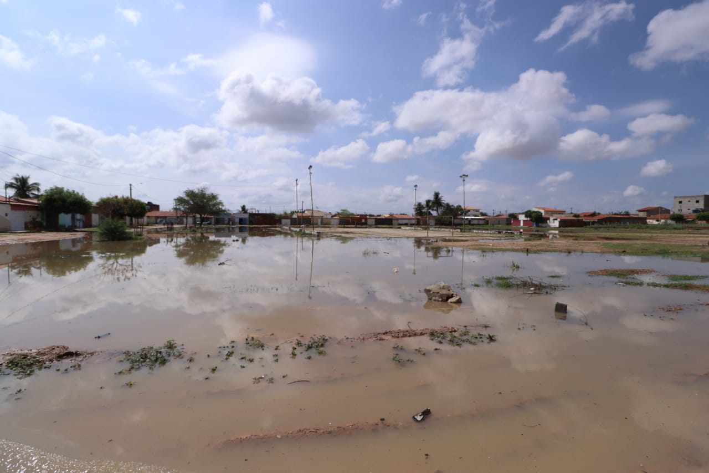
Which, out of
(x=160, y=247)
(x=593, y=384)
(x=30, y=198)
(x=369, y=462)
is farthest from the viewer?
(x=30, y=198)

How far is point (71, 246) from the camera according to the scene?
2588 cm

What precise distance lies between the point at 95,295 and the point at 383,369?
1038cm

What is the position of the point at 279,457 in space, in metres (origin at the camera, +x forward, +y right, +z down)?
(4.09, -0.88, 2.61)

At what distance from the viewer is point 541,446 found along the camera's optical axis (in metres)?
4.32

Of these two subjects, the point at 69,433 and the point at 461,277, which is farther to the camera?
the point at 461,277

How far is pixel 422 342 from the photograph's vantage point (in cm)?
762

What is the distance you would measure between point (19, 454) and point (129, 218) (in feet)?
241

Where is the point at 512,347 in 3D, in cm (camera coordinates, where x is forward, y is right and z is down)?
(736, 337, 238)

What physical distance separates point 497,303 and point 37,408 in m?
10.9

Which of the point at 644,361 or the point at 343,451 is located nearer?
the point at 343,451

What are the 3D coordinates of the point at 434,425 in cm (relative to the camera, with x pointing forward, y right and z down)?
(468, 109, 257)

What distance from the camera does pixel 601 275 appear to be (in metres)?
16.1

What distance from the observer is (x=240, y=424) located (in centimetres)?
467

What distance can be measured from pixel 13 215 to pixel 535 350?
5019 centimetres

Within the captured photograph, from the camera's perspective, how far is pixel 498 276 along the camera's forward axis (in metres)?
15.4

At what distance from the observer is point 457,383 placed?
19.1ft

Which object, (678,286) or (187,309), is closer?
(187,309)

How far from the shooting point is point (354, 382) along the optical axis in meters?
5.86

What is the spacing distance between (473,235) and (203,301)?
137 feet

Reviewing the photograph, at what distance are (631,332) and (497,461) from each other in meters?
6.68

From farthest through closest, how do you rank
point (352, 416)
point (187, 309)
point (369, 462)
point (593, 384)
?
point (187, 309)
point (593, 384)
point (352, 416)
point (369, 462)

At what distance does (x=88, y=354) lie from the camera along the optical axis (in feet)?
22.0
